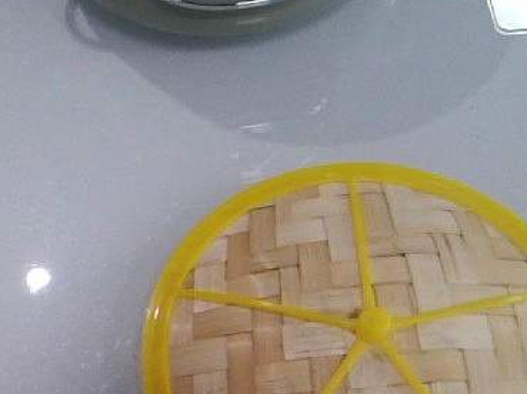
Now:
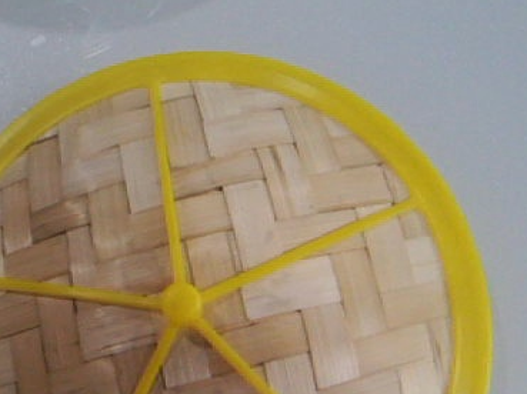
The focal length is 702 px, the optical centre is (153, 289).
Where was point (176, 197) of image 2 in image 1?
[368, 256]
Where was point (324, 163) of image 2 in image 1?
[484, 252]
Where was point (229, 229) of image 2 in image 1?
[409, 282]
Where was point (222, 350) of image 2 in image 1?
[399, 366]
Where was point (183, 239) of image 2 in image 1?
[373, 284]
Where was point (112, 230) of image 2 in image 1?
[315, 272]
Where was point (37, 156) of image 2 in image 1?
[258, 217]
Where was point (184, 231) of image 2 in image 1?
[374, 279]
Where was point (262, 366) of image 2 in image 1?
[429, 384]
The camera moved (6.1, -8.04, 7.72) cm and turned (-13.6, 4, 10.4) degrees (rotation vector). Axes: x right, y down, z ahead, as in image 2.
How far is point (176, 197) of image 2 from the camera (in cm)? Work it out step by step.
Same point in image 1: (368, 256)
Lens distortion: small
Corrected for the turn = (368, 256) rotated by (13.6, -4, -10.4) degrees = (299, 51)
Disparity in y = 51 - 197 = -146 px
Pixels from centre = 51 - 289 = -238 px
Depth = (focal length * move down - pixels from centre * move ahead) / disparity = (702 * (-8.04) - (-238) * 7.72) / (-146) = (-5644.08 - (-1837.36)) / (-146) = -3806.72 / (-146) = 26.1 cm
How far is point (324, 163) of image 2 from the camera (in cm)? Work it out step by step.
Same point in image 1: (484, 252)
Lens distortion: small
Corrected for the turn = (484, 252) rotated by (13.6, -4, -10.4) degrees = (414, 27)
Disparity in y = 27 - 163 = -136 px
Pixels from centre = 27 - 289 = -262 px
Depth = (focal length * move down - pixels from centre * move ahead) / disparity = (702 * (-8.04) - (-262) * 7.72) / (-136) = (-5644.08 - (-2022.64)) / (-136) = -3621.44 / (-136) = 26.6 cm
